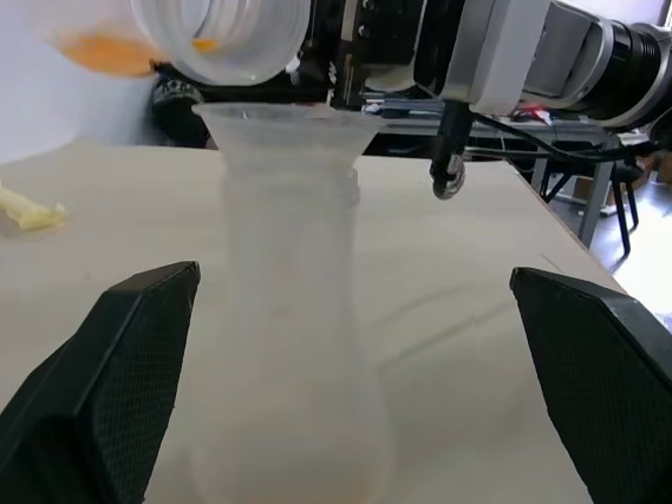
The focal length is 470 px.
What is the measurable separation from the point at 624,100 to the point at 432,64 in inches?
6.80

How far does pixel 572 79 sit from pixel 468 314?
16.2cm

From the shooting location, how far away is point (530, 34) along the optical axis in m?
0.160

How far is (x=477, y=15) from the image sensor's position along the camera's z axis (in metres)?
0.159

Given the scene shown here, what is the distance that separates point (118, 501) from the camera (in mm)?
62

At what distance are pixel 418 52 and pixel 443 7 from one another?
1.9 centimetres

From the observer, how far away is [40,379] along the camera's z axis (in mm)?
59

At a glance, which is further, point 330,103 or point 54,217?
point 54,217

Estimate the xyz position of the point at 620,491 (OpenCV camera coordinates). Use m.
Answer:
(0.041, 0.034, 0.067)

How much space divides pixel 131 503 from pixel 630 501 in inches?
2.77

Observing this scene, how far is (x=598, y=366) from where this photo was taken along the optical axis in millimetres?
71

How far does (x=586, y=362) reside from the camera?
0.074 meters

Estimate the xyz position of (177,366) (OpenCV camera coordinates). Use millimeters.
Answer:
(-29, 21, 85)

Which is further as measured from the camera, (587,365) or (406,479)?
(406,479)

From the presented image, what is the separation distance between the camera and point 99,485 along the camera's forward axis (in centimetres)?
5.9

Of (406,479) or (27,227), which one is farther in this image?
(27,227)

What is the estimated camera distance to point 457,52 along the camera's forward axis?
0.166 m
